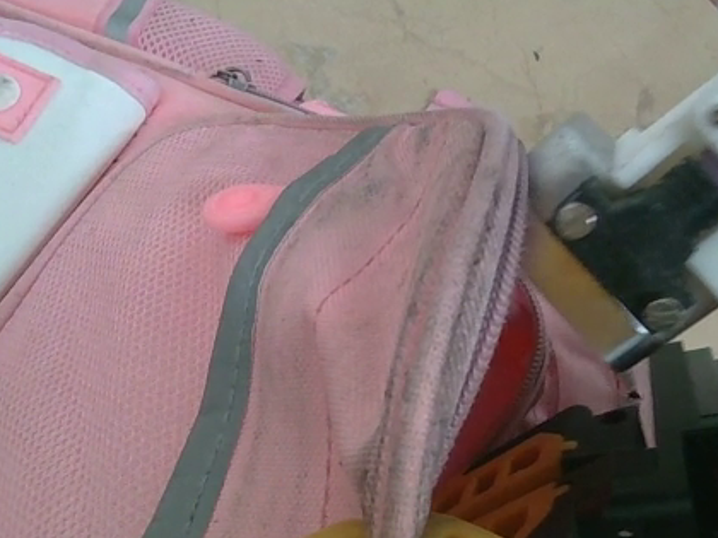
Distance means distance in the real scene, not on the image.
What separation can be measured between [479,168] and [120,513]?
0.13 metres

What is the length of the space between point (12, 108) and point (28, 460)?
11.9 cm

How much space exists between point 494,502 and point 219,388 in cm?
8.1

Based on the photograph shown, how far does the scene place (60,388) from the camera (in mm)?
179

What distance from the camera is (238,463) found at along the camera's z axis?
0.17 m

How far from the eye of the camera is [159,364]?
0.19 meters

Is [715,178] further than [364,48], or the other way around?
[364,48]

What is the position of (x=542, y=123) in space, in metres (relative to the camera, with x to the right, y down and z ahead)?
(0.121, -0.095, 0.441)

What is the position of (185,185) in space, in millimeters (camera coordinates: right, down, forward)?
(-55, -26, 218)

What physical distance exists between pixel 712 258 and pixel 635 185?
0.01 metres

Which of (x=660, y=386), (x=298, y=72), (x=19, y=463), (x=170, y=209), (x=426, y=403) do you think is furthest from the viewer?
(x=298, y=72)

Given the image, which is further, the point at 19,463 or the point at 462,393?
the point at 19,463

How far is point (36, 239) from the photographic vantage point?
206 millimetres

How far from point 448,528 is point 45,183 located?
0.18 m

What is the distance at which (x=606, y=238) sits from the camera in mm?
93

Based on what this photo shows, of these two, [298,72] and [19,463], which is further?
[298,72]

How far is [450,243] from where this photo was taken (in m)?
0.09

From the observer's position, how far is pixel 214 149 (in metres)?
0.23

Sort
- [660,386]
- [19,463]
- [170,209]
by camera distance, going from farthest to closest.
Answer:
1. [170,209]
2. [19,463]
3. [660,386]

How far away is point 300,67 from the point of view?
1.331 ft

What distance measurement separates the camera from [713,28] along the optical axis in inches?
21.95

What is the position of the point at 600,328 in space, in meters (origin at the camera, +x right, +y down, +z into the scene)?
(0.036, 0.009, 0.098)
